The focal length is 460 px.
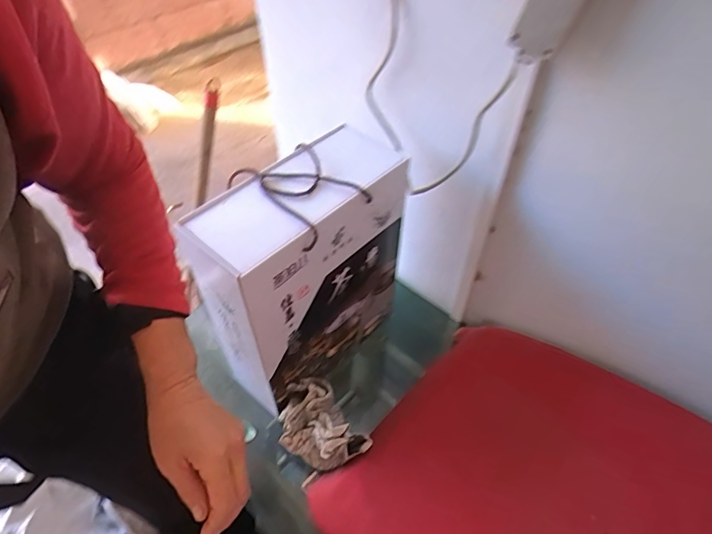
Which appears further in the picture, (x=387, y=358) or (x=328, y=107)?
(x=387, y=358)

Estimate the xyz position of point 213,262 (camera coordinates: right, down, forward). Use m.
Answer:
(-0.164, -0.006, 0.525)

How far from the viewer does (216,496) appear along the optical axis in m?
0.386

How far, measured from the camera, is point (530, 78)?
48.3 centimetres

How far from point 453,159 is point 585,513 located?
50.6cm

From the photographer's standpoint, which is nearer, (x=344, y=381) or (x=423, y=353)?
(x=423, y=353)

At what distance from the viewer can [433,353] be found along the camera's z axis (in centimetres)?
94.1

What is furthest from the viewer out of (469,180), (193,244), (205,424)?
(469,180)

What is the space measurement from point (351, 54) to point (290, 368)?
50.5 centimetres

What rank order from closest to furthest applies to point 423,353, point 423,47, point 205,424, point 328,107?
point 205,424 < point 423,47 < point 328,107 < point 423,353

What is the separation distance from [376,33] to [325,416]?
57.0 cm

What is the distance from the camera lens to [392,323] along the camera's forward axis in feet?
3.295

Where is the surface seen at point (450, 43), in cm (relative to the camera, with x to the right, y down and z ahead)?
(11.5, -27.1, 55.8)

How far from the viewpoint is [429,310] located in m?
0.956

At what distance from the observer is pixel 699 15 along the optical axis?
0.316 meters

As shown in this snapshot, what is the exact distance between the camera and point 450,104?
63.5 cm

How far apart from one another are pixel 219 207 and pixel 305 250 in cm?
12.7

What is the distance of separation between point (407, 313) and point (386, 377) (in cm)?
22.5

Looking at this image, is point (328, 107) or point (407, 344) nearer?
point (328, 107)

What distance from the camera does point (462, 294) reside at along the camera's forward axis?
34.28 inches

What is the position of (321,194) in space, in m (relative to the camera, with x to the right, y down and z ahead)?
(-0.044, -0.092, 0.582)

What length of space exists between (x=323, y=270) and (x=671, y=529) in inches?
19.67

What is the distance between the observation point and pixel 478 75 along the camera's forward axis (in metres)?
0.542
